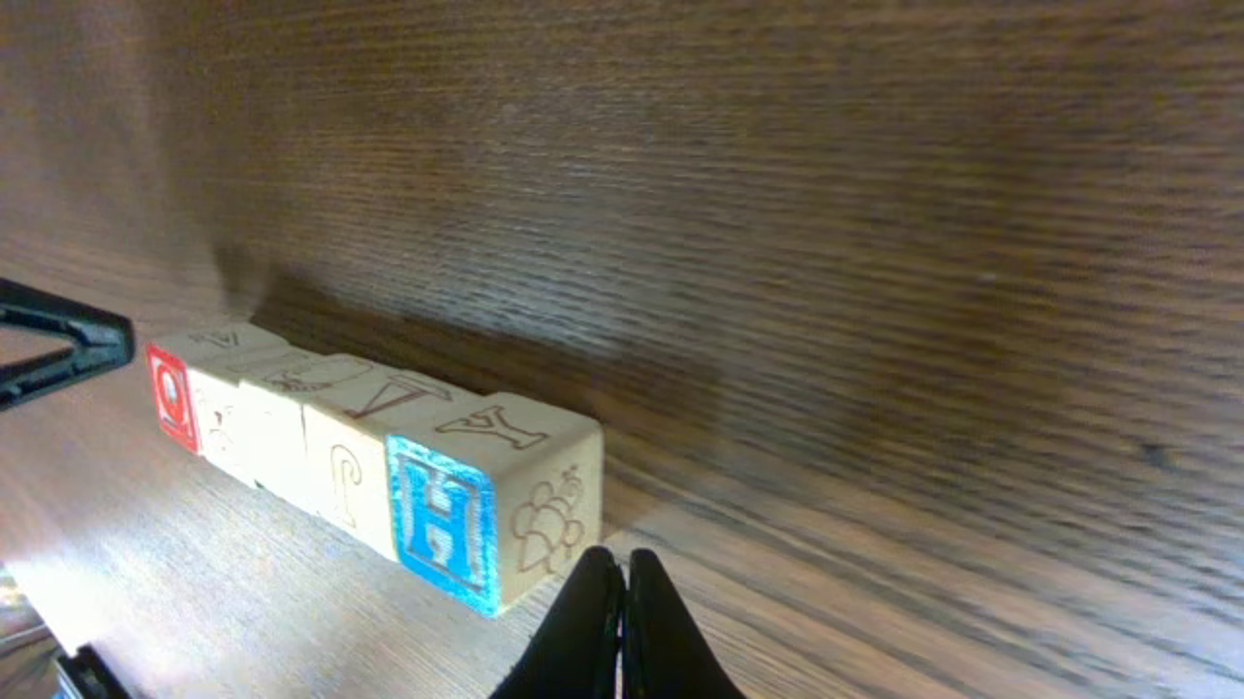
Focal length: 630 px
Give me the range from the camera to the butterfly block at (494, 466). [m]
0.111 m.
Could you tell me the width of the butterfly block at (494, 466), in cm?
4.2 cm.
